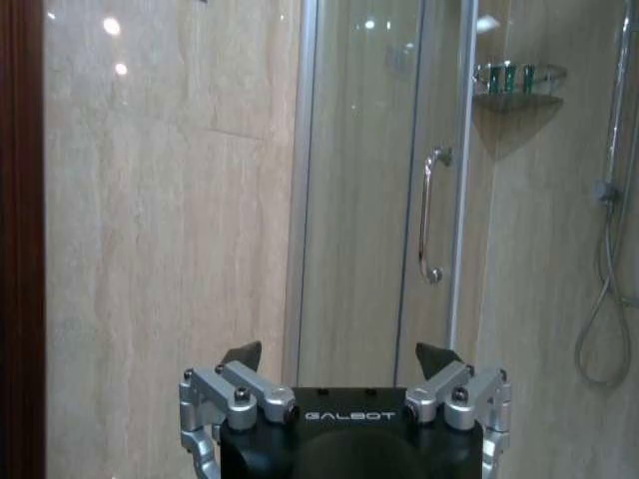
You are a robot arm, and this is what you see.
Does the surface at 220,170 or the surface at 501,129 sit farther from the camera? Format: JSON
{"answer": "surface at 501,129"}
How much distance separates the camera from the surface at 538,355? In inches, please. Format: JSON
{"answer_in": 43.3}
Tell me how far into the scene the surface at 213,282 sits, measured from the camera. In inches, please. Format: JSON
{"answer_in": 30.3}
